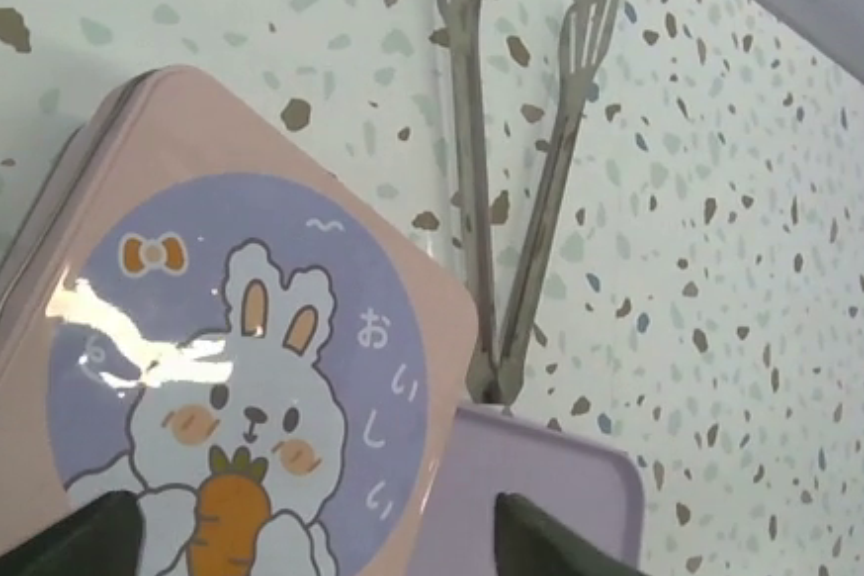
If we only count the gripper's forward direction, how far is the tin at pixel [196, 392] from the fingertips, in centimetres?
9 centimetres

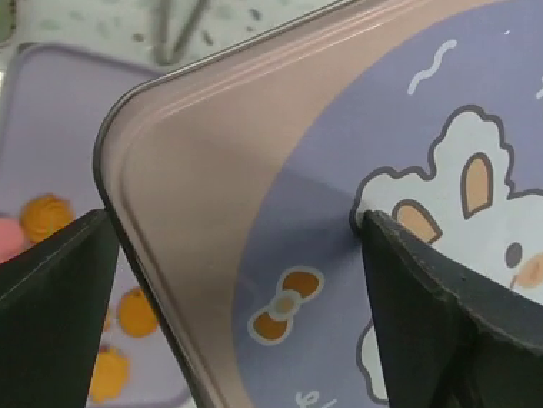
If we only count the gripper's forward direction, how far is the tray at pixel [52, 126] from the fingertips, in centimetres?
23 centimetres

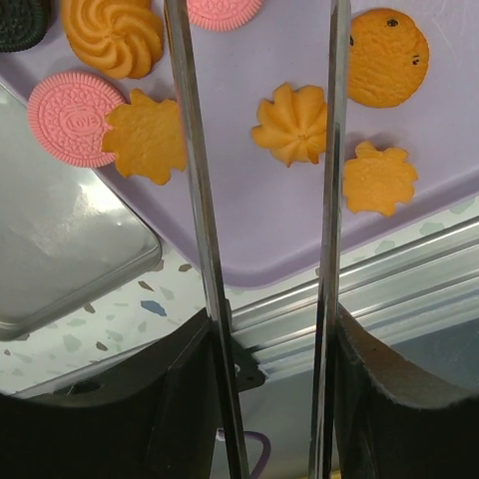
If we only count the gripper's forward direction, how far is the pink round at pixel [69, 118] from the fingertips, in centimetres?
8 centimetres

